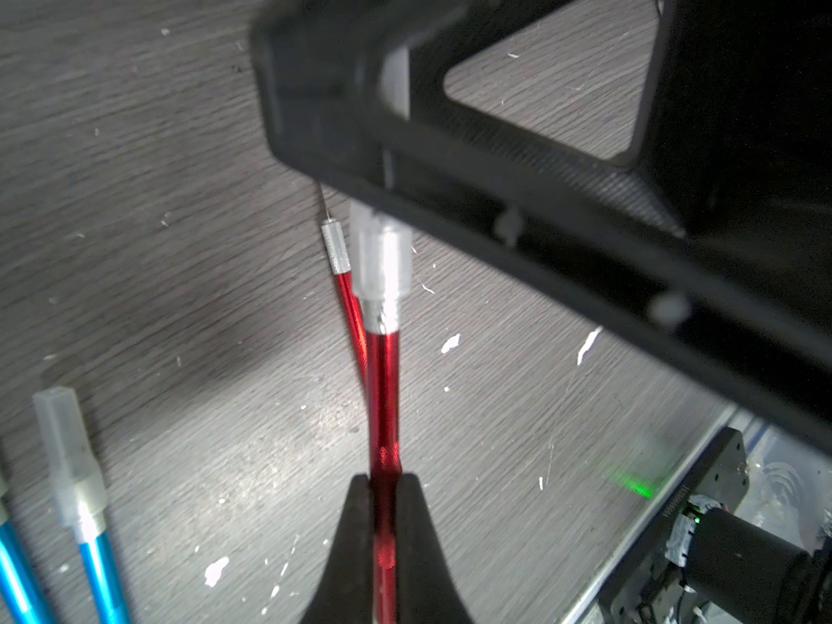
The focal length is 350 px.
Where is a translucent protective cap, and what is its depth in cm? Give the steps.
Pixel: (75, 473)
Edge pixels: (50, 388), (87, 520)
Apparent span = √((87 − 50)² + (520 − 388)²) = 137 px
Physical span ≈ 4.1 cm
Depth = focal length × physical span ÷ apparent span = 350 × 4.1 ÷ 137 = 10.5 cm
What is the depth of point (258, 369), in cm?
13.9
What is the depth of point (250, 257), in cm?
13.4
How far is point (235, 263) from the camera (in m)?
0.13
